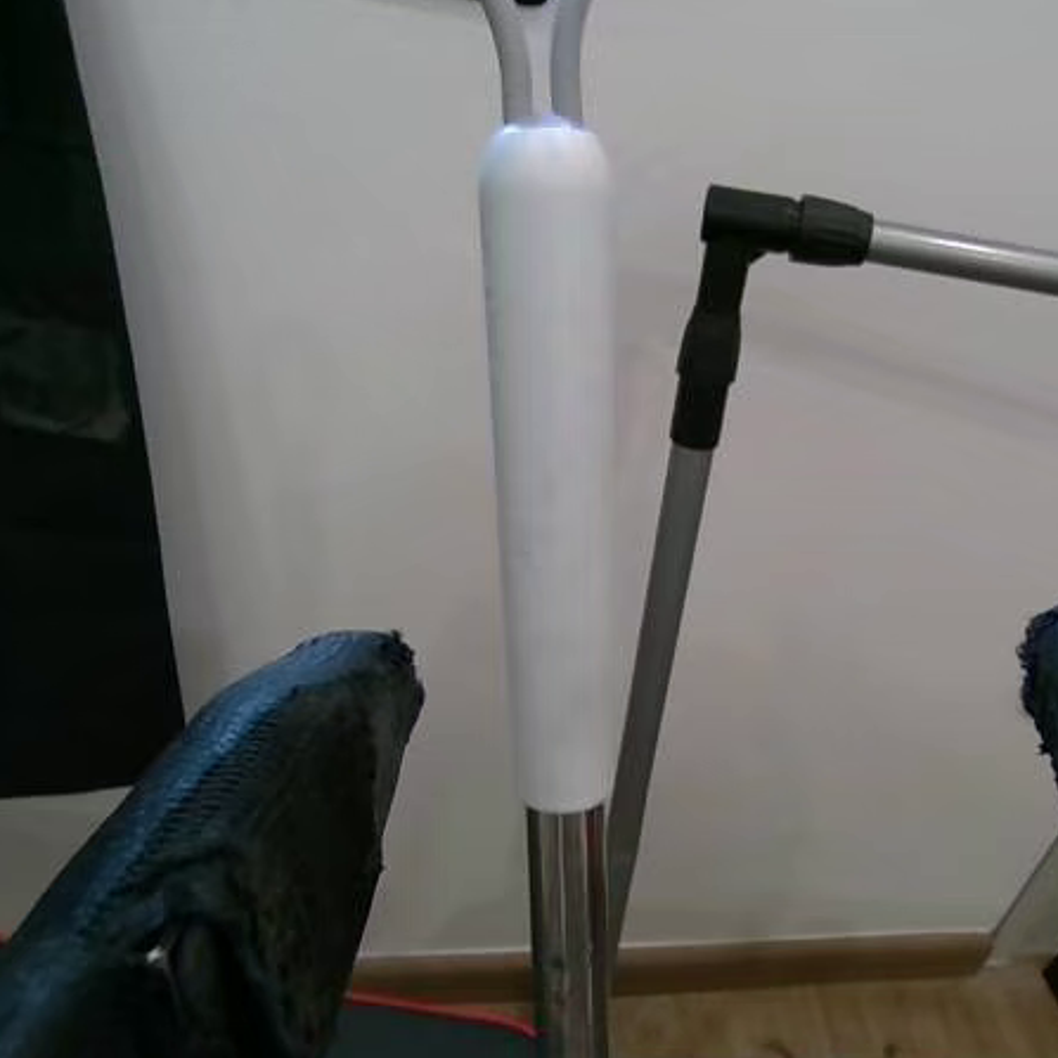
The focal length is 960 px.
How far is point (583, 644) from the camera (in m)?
0.17
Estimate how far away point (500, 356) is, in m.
0.16
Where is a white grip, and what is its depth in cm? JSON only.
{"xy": [573, 408], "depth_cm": 15.8}
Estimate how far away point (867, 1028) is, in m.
0.93
